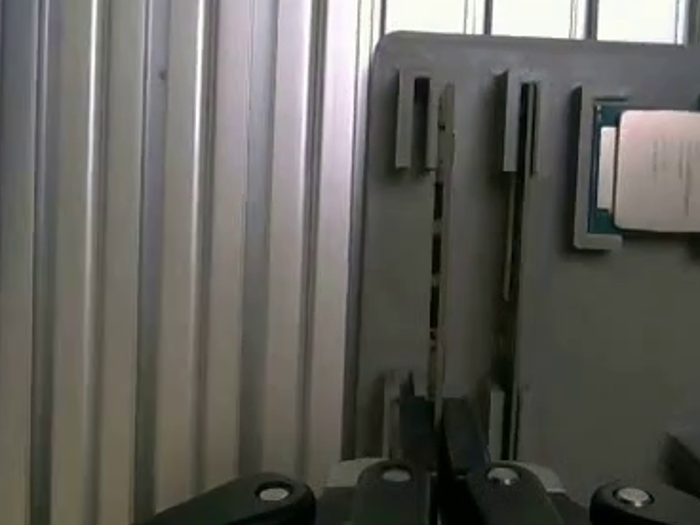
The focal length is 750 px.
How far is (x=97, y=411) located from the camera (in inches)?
11.39

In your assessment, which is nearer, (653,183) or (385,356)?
(653,183)

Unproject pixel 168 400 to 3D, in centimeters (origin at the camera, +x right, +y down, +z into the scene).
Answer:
(-6.8, 5.2, 28.8)

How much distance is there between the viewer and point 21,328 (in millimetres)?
287

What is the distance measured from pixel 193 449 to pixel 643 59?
0.726ft

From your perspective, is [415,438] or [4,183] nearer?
[415,438]

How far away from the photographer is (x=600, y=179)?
25.7cm

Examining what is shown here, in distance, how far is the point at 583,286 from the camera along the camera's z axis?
27.3 centimetres

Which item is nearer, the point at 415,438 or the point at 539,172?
the point at 415,438

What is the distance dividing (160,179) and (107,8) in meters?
0.067

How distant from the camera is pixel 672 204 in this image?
0.838 feet

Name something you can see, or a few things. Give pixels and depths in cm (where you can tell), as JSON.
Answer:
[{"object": "ram", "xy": [434, 269]}, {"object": "square processor chip", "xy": [670, 170], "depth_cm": 25.4}]

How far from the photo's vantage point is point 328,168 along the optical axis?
278 mm

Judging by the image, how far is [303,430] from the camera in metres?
0.289

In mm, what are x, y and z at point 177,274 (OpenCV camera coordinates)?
(-64, 4, 284)

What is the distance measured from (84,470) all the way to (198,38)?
0.553 ft

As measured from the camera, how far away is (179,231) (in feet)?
0.926

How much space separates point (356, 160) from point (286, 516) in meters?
0.191
